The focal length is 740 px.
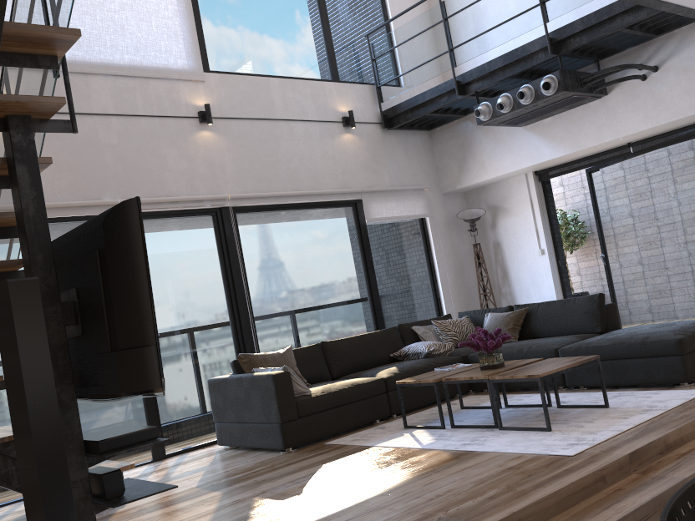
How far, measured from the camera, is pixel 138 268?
2.79 meters

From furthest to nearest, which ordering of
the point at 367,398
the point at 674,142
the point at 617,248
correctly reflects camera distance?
the point at 617,248
the point at 674,142
the point at 367,398

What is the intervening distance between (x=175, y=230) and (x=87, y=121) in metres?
1.15

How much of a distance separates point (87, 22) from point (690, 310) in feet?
20.6

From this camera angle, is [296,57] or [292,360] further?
[296,57]

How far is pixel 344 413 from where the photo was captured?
223 inches

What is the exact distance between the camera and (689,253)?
24.3 feet

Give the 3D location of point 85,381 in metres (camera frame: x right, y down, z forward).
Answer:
(-1.10, 0.51, 3.12)

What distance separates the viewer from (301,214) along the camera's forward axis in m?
7.36

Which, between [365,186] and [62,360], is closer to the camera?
[62,360]

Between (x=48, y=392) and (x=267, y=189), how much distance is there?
5080 mm

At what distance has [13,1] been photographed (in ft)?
12.3

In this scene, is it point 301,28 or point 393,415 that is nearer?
point 393,415

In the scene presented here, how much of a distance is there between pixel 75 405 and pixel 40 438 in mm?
1106

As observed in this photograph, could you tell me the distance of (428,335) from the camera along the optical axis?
23.5 ft

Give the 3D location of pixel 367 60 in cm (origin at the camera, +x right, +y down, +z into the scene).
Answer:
(23, -222, 827)

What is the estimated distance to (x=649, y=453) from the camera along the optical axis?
377 cm

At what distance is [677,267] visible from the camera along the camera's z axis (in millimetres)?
7555

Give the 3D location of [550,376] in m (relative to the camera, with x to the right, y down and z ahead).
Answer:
(1.24, 0.71, 4.52)

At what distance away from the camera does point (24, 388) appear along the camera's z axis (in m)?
2.02

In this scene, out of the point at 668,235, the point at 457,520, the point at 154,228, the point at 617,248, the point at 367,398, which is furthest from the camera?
the point at 617,248

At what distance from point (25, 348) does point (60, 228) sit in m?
4.03

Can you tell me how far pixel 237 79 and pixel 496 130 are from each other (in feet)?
9.15
